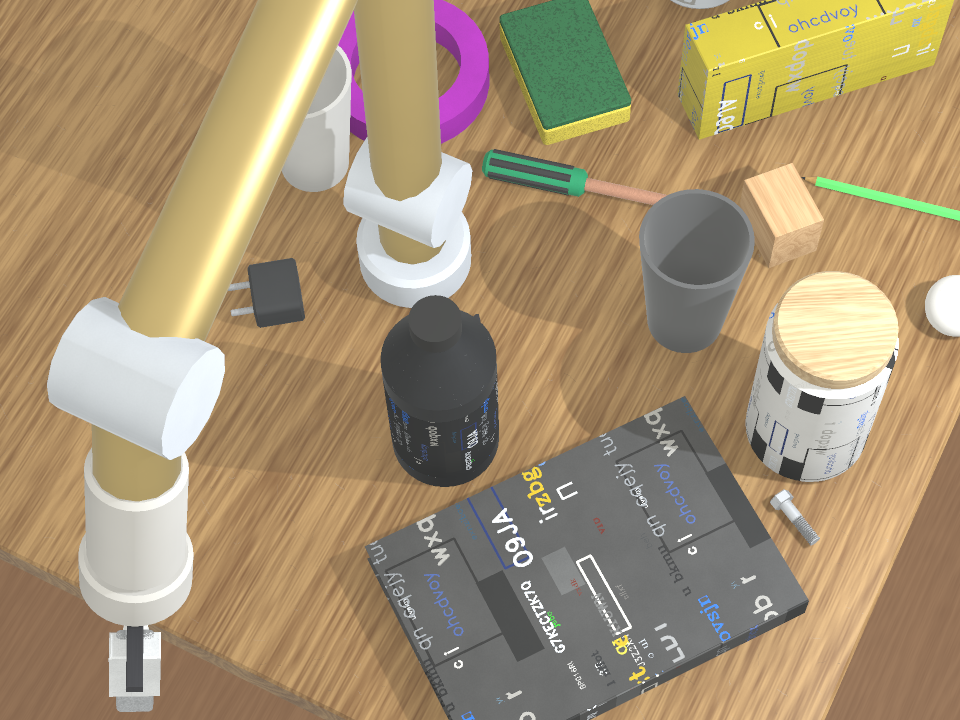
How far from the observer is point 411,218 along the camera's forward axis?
1.242 m

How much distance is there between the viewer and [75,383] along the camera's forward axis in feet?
3.035

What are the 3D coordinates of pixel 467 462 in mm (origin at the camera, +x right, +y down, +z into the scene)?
(-8, 63, 1252)

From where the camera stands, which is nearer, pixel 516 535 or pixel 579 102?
pixel 516 535

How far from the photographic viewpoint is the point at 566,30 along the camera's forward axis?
4.594 feet

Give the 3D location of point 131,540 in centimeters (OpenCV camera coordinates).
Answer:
(-17.3, 9.0, 100.7)

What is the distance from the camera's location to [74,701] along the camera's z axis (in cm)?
220.1

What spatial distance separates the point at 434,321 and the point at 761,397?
0.213 meters

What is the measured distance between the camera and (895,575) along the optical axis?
224.5 cm

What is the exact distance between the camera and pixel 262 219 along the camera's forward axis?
4.490 feet

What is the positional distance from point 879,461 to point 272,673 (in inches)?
15.82

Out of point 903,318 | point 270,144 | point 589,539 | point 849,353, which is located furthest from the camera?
point 903,318

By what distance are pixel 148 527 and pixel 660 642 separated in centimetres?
35.2

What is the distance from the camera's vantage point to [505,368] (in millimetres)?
1315

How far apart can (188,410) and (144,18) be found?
0.583 meters

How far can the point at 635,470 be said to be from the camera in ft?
4.124

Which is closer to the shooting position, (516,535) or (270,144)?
(270,144)

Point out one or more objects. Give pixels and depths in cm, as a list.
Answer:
- bolt [794, 515]: 125.4 cm
- bottle [441, 393]: 117.0 cm
